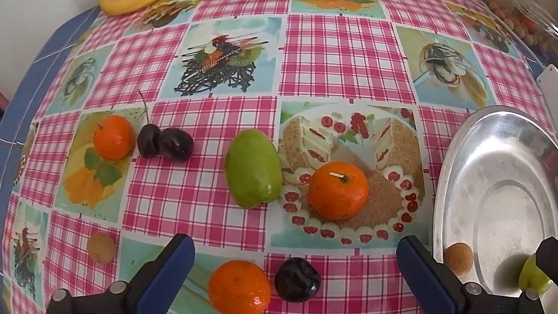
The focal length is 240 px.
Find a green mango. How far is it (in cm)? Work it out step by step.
Position in the image: (253, 163)
Edges: (225, 174), (279, 161)
Size in the image = sqrt((279 - 225)^2 + (174 - 161)^2) = 56 px
Actual size: about 3.4 cm
Depth = focal length * actual size / size in the image = 240 * 3.4 / 56 = 14.6 cm
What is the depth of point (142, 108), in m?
0.203
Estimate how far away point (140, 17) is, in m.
0.275
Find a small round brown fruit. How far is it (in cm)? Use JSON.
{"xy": [457, 256], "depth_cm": 12.5}
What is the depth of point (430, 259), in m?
0.082
